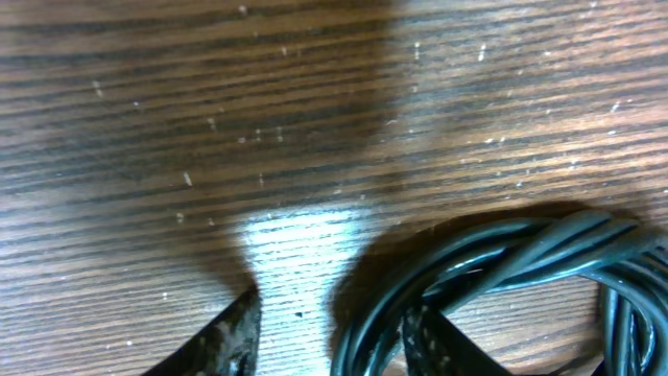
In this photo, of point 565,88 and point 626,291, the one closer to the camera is point 565,88.
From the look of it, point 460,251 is 9cm from the camera.
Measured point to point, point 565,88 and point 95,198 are 10cm apart.
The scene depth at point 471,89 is 7cm.
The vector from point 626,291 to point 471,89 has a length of 8cm.
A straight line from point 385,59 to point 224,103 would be 3cm long.
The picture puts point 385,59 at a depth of 6cm.
